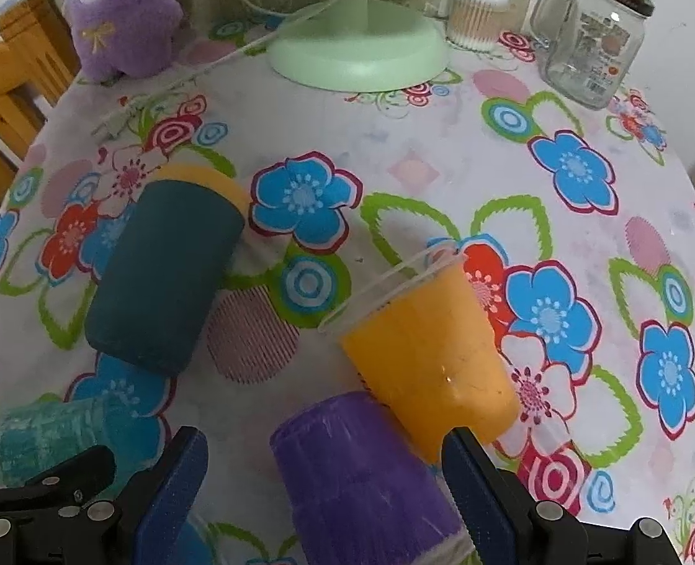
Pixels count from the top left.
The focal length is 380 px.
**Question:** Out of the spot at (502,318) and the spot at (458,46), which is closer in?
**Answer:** The spot at (502,318).

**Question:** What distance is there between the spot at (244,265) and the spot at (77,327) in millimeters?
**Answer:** 127 mm.

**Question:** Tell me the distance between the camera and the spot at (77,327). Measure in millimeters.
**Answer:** 212 mm.

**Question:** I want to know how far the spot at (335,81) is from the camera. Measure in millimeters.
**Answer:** 292 mm.

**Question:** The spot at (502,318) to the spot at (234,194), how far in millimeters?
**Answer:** 167 mm.

